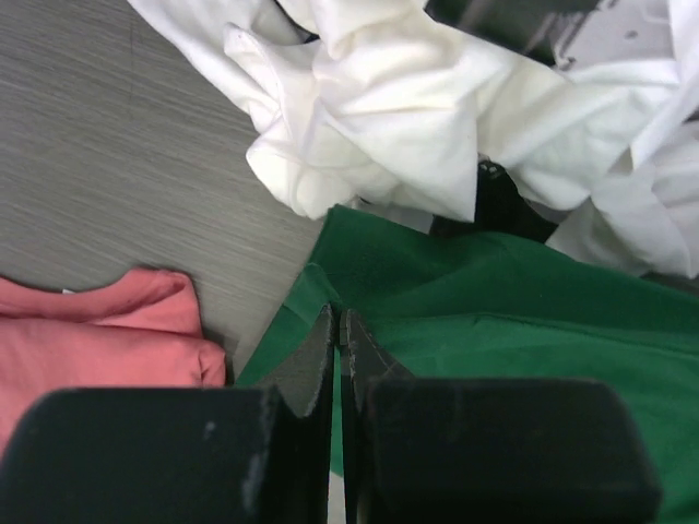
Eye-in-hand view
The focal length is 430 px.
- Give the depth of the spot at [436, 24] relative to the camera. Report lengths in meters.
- Around 0.165 m.
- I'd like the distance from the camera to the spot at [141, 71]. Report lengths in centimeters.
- Close to 29.3 cm.
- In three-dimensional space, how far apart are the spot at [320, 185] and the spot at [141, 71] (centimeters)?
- About 16.2 cm, straight-line.
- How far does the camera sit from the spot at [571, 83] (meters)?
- 0.173 m or so.
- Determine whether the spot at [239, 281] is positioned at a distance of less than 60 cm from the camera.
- yes
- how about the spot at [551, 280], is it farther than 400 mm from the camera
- no
